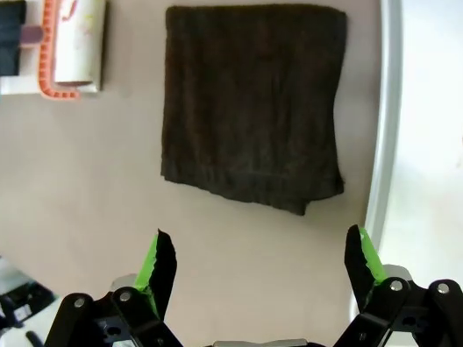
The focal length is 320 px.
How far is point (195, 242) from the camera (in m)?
0.307
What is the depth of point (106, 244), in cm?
35.6
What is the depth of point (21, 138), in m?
0.404
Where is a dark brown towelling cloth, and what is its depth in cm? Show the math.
Pixel: (253, 70)
Endpoints: (252, 202), (255, 5)
Span in pixels = √((255 − 252)² + (202 − 5)²) = 197 px
Physical span ≈ 16.9 cm
Distance from the camera = focal length × physical span ÷ span in pixels = 320 × 16.9 ÷ 197 = 27.5 cm
